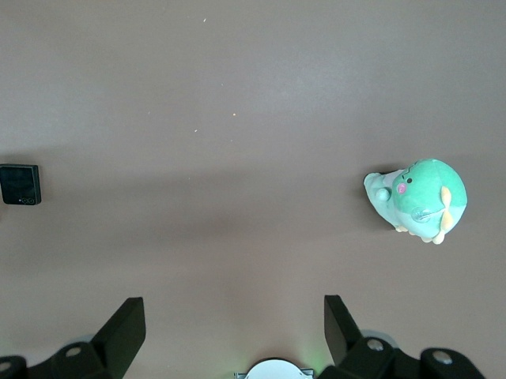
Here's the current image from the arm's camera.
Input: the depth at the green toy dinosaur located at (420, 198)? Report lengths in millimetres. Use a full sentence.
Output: The green toy dinosaur located at (420, 198) is at a depth of 460mm.
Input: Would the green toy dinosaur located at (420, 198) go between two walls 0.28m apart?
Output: yes
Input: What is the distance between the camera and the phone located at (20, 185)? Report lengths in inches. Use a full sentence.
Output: The phone located at (20, 185) sits 24.8in from the camera.
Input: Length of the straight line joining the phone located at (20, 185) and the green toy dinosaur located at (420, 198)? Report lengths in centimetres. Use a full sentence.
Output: The distance separating the phone located at (20, 185) and the green toy dinosaur located at (420, 198) is roughly 75.7cm.
